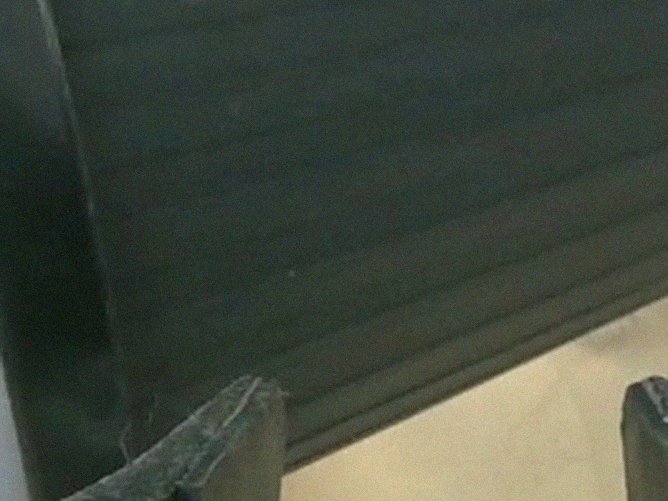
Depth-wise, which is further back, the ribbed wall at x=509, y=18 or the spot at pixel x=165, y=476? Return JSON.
{"answer": "ribbed wall at x=509, y=18"}
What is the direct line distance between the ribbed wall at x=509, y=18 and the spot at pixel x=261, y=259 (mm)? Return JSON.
{"answer_mm": 61}
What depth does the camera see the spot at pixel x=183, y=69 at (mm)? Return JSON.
{"answer_mm": 158}
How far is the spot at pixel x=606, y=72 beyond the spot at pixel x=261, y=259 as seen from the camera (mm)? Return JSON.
{"answer_mm": 33}
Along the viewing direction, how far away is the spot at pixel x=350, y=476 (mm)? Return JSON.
{"answer_mm": 544}
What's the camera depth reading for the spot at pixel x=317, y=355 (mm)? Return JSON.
{"answer_mm": 185}
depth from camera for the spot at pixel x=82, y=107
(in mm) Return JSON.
{"answer_mm": 150}
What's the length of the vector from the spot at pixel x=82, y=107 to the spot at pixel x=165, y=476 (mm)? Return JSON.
{"answer_mm": 61}
